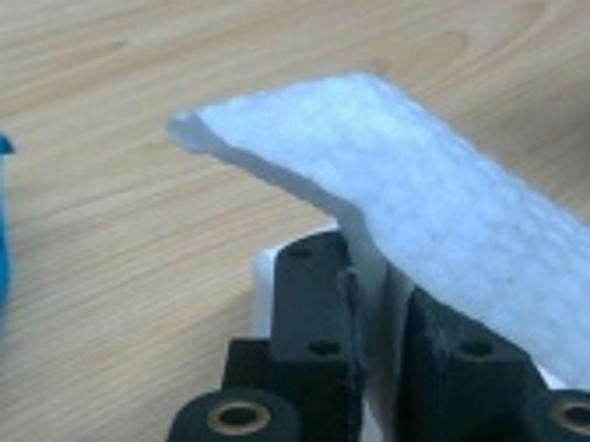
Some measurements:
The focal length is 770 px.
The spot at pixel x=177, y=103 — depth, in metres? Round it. About 0.26m.
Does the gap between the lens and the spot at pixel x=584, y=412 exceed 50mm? yes
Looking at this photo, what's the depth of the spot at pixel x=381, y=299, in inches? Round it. I'd estimate 4in.
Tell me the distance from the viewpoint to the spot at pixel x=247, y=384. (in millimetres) About 83mm.
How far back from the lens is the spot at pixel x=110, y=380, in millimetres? Depth: 175mm.
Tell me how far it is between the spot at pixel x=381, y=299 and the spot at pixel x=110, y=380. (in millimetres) Close to 96mm.
